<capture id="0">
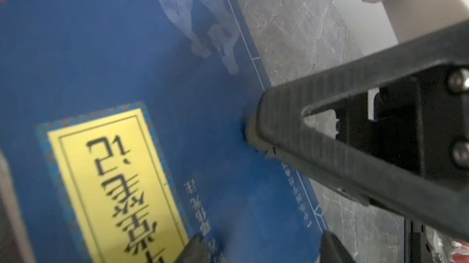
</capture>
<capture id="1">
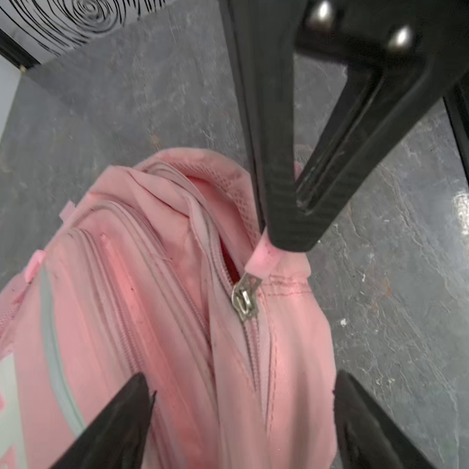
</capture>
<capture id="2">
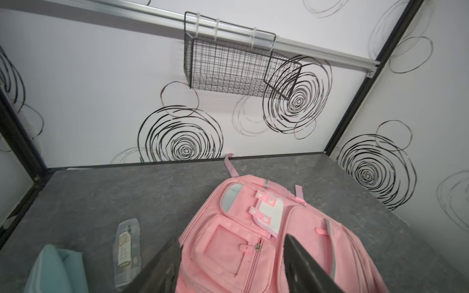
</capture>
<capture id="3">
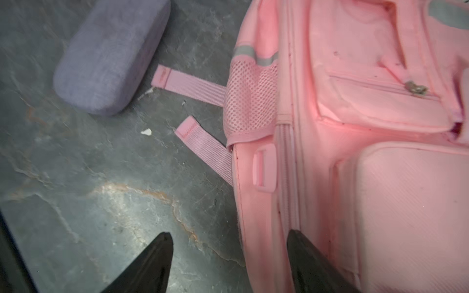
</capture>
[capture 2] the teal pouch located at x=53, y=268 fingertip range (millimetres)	369
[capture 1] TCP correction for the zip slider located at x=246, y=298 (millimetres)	3 right, 4 up
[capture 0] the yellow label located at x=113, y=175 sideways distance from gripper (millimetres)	51 left
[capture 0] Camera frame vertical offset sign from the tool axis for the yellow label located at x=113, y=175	up
